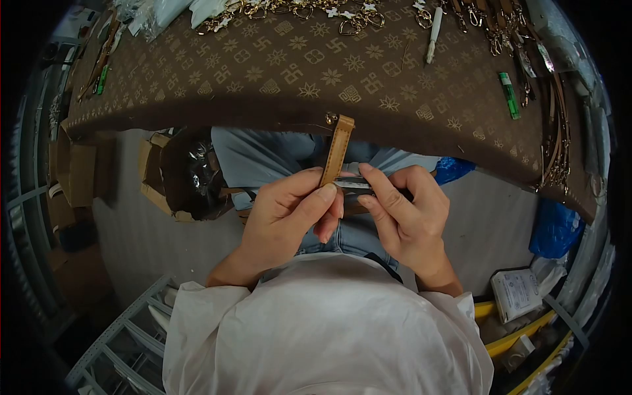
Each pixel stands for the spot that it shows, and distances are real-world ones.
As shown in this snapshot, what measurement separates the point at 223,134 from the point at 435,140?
440mm

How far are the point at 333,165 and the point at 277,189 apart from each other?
0.049 m

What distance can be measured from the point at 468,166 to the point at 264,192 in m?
0.973

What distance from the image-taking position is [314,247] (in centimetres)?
35.5

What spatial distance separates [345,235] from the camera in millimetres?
360

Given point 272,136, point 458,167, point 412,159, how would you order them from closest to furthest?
point 412,159 < point 272,136 < point 458,167

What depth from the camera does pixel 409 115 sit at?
20.9cm

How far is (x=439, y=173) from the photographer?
2.632 feet

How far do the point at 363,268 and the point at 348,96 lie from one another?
0.232 metres

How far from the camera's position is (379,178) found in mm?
163

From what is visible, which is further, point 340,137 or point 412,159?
point 412,159

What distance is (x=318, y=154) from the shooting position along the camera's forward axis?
29.65 inches

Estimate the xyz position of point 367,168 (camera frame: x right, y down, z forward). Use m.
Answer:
(0.045, -0.025, 0.169)

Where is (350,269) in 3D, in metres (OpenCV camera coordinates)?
(0.050, 0.099, 0.268)

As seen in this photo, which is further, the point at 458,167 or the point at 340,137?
the point at 458,167

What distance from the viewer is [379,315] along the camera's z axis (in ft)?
0.614

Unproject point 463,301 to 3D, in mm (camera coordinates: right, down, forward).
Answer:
(206, 143, 197)

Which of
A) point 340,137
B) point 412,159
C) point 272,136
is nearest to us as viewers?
point 340,137

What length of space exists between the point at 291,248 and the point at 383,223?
0.085m

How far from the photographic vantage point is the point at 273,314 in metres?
0.183

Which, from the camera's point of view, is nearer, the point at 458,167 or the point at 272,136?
the point at 272,136

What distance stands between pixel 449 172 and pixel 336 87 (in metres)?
0.838

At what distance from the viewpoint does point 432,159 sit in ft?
1.296
